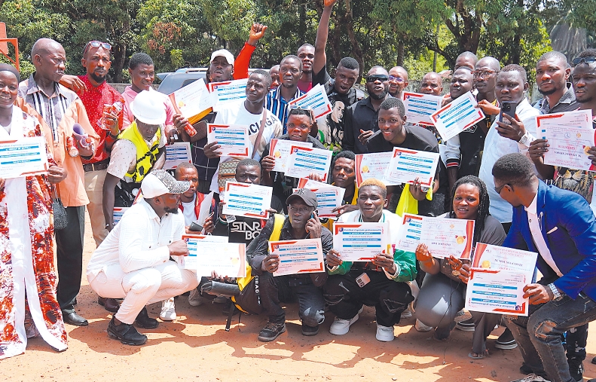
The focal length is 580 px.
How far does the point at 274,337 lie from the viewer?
5273 millimetres

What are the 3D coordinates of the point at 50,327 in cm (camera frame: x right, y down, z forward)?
(-214, 118, 498)

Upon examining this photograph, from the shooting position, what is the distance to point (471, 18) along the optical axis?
59.3 ft

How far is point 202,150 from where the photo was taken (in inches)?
246

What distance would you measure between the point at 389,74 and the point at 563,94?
2182 mm

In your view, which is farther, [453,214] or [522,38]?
[522,38]

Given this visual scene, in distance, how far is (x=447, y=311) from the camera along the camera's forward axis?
5054 mm

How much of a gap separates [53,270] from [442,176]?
3769mm

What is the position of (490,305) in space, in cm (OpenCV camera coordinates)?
(136, 81, 412)

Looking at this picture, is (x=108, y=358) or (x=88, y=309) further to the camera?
(x=88, y=309)

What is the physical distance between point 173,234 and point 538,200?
9.95ft

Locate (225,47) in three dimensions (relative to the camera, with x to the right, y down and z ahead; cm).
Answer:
(-263, -523, 2104)

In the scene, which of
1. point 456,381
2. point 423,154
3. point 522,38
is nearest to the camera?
point 456,381

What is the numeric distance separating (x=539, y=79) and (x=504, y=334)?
2.29 meters

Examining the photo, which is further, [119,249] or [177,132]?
[177,132]

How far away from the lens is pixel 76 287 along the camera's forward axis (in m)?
5.55

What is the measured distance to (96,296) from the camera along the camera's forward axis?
21.1 feet

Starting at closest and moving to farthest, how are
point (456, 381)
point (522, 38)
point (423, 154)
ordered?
point (456, 381)
point (423, 154)
point (522, 38)

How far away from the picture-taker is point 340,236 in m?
4.86

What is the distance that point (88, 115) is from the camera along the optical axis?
5.80 metres

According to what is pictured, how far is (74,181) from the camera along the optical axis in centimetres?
530

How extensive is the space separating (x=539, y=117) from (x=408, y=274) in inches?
66.8

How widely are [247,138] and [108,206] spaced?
1.50 meters
